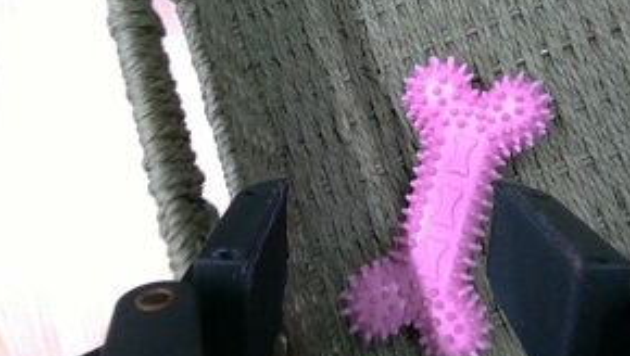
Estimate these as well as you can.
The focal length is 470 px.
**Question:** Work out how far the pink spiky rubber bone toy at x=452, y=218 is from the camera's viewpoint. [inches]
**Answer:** 6.9

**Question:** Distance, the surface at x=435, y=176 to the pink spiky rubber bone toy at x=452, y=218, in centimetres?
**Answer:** 1.7

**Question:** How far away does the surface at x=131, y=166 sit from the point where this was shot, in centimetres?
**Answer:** 24.8

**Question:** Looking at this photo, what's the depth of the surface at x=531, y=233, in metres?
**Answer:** 0.083

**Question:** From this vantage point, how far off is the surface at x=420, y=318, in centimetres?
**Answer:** 17.5

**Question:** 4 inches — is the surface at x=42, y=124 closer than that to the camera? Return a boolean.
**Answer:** false

